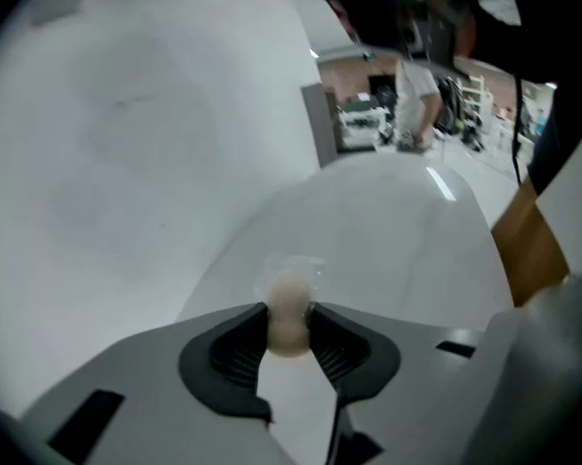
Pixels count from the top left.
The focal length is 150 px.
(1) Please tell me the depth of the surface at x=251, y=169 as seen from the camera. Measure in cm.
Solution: 39.3 centimeters
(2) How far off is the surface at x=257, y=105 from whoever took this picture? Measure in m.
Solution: 0.387 meters
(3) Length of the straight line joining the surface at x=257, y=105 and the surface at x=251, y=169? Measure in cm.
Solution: 22.8 centimeters
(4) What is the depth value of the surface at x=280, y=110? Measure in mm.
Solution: 524 millimeters
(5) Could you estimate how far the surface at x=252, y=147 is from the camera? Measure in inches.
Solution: 15.3 inches
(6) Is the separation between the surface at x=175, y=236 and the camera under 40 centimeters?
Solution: Yes
